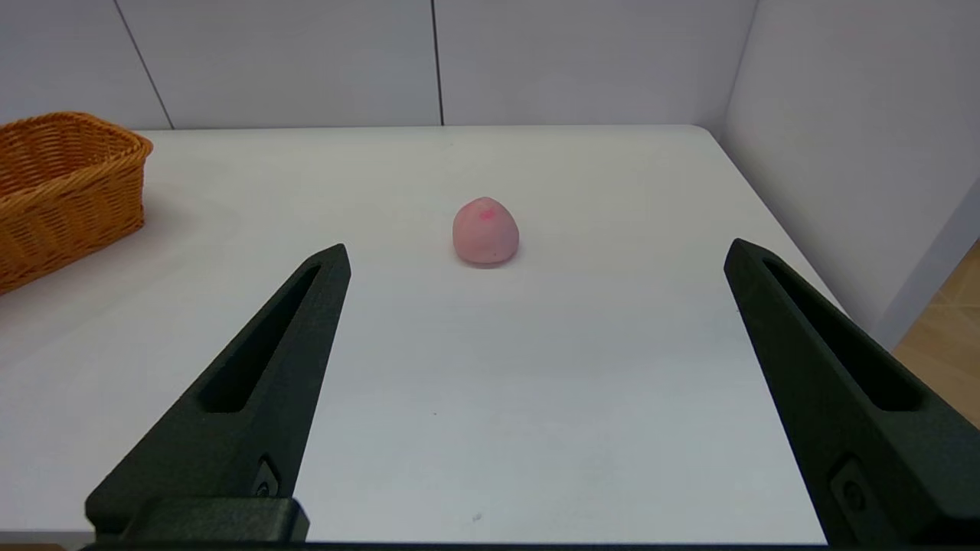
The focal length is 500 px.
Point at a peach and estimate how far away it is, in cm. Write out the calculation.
Position in the image: (485, 231)
Endpoints: (485, 197), (485, 268)
Apparent size = 268 - 197 = 71 px
Physical size ≈ 6.0 cm
Depth = focal length · physical size / apparent size = 500 · 6.0 / 71 = 42.3 cm
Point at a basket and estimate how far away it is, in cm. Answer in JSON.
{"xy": [61, 183], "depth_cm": 41.1}
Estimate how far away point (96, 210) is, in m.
0.442
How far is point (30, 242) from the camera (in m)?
0.415
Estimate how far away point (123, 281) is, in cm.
43.0
